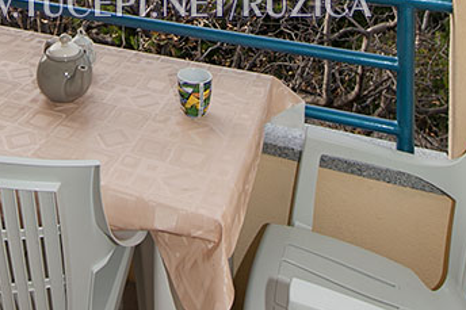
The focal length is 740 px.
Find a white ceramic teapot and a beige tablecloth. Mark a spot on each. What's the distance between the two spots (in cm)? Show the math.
White ceramic teapot: pixel (64, 69), depth ≈ 158.0 cm
Beige tablecloth: pixel (98, 125), depth ≈ 154.9 cm
Gap across the image ≈ 13.8 cm
Depth gap = 158.0 − 154.9 = 3.1 cm
Total distance = √(gap across the image² + depth gap²) = √(13.8² + 3.1²) = 14.1 cm
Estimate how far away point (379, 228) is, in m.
1.843
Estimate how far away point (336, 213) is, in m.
1.875
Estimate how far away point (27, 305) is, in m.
1.310
